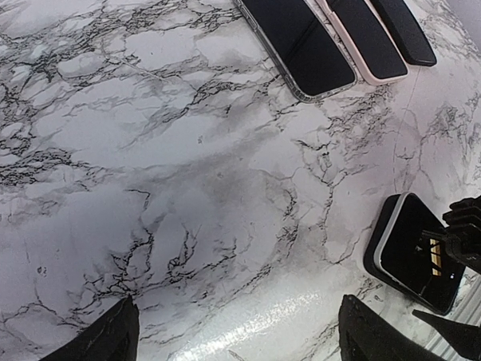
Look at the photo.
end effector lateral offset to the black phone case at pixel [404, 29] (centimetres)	22.2 to the right
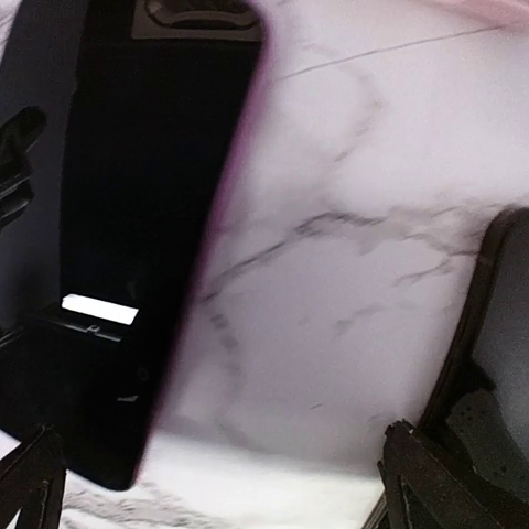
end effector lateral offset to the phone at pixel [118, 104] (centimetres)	2.6 to the left
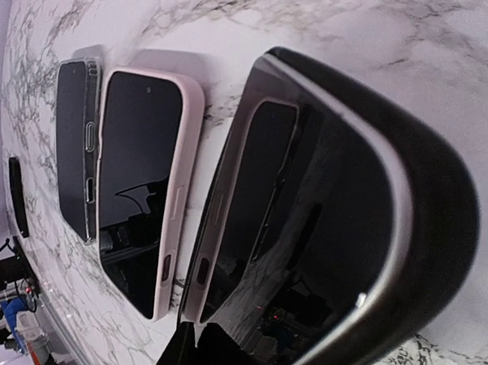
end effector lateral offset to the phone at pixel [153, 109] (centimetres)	3.3 to the left
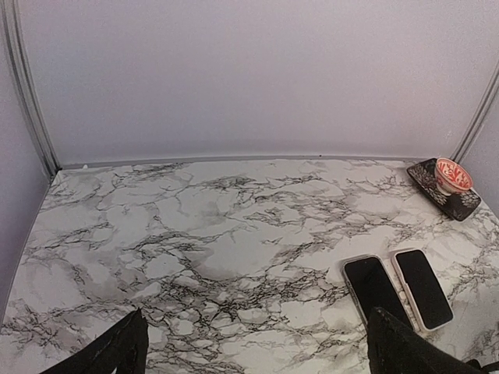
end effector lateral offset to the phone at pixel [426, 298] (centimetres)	27.5 to the right
